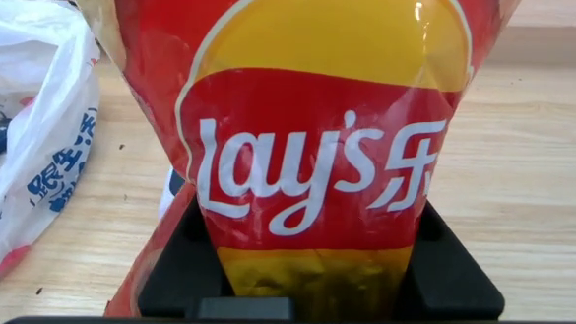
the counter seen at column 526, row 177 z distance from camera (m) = 0.297
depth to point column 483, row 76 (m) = 0.423
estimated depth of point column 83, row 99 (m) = 0.271
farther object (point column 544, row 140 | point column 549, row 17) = point column 549, row 17
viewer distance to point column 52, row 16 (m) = 0.305
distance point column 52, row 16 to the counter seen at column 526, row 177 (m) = 0.472
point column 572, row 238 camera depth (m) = 0.252
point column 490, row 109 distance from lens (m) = 0.370
